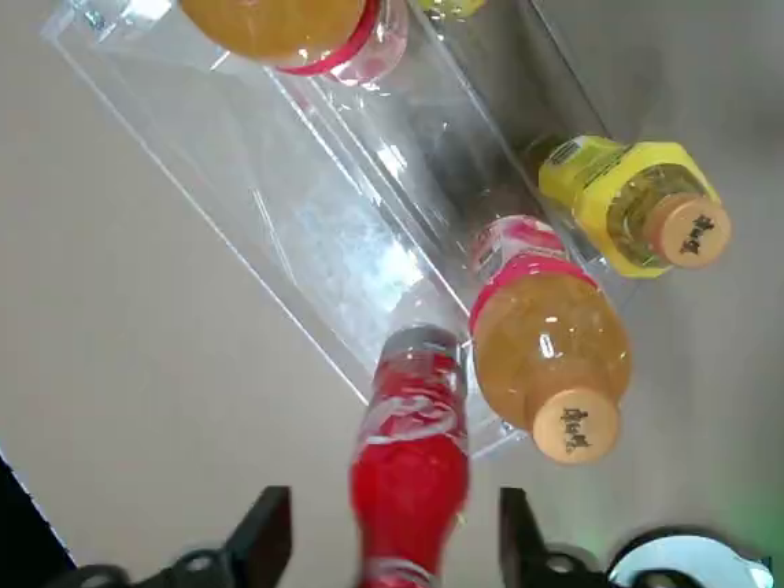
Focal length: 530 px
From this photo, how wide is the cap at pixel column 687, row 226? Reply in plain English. Approximately 33mm.
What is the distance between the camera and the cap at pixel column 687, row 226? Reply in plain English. 219mm.
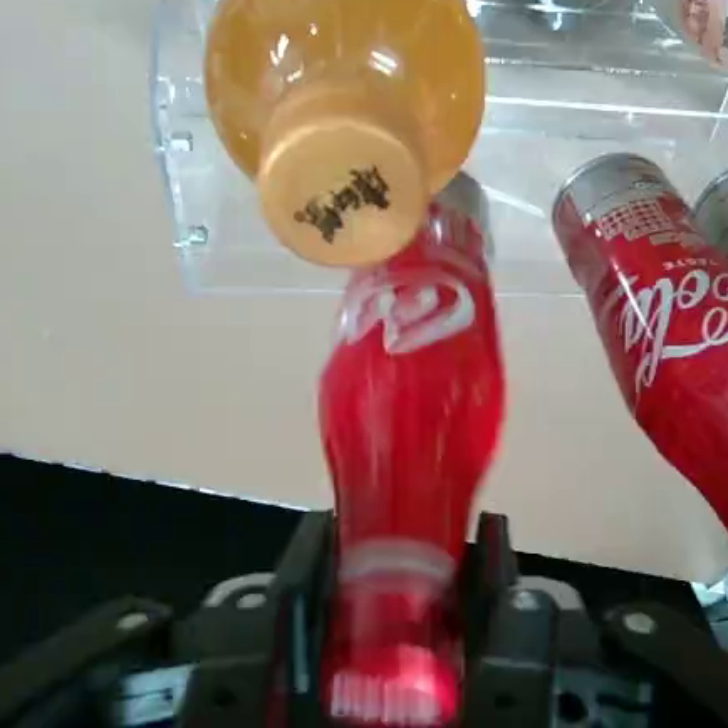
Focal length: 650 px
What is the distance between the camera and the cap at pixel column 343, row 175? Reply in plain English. 108mm.
